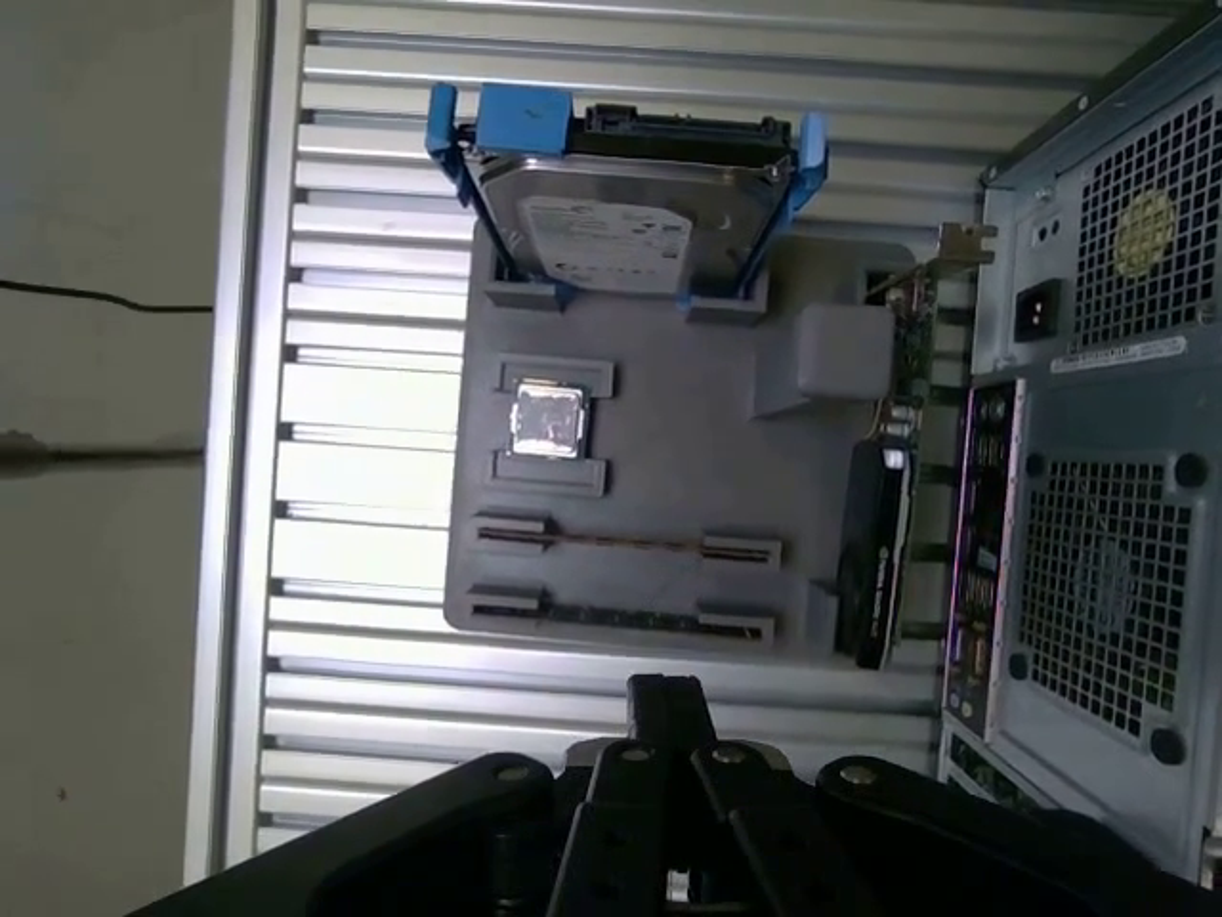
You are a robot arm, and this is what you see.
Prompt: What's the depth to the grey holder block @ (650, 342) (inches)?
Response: Somewhere near 14.4 in.

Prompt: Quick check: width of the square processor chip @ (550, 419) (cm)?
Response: Probably around 3.5 cm.

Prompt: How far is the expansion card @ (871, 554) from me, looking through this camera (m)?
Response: The expansion card @ (871, 554) sits about 0.300 m away.

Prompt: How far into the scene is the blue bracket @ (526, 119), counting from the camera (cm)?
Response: Estimated at 21.6 cm.

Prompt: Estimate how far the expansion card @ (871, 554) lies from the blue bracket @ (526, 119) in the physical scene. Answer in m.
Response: I'd say 0.204 m.

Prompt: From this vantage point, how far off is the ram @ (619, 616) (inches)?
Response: Its depth is about 14.4 in.

